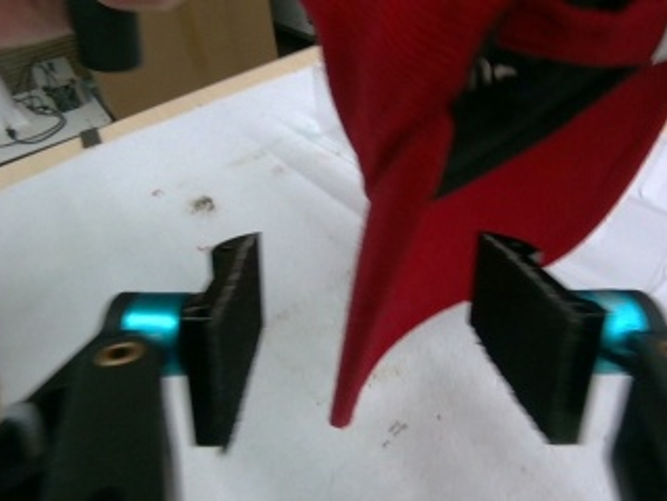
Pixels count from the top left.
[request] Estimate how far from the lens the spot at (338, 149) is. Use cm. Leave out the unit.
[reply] 41.0
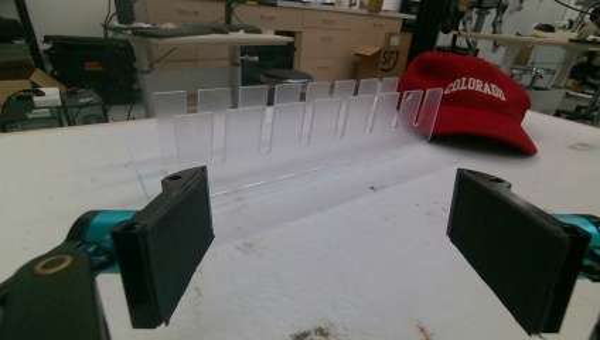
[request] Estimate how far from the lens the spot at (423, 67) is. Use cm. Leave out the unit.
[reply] 45.0
